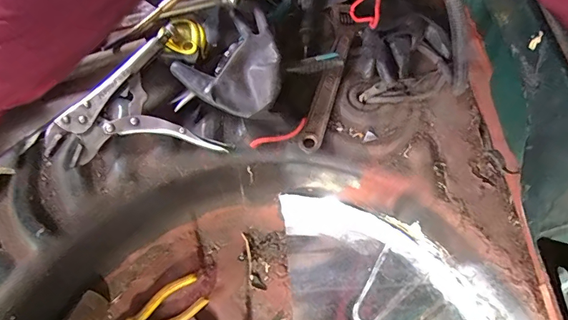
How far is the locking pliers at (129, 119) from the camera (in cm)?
49.6
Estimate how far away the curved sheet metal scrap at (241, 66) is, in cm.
51.7
